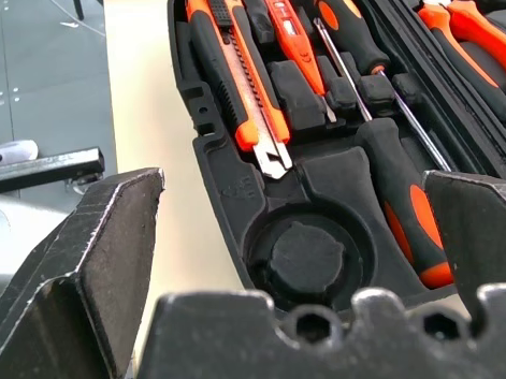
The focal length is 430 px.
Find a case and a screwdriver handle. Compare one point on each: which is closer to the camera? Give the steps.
Case: at (309, 238), depth ≈ 19.7 cm
Screwdriver handle: at (346, 24), depth ≈ 27.6 cm
Depths: 19.7 < 27.6
Closer to the camera: case
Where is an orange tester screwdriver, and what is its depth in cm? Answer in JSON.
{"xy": [293, 38], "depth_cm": 26.9}
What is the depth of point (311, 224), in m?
0.202
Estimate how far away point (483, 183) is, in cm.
7.6
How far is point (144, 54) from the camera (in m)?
0.292
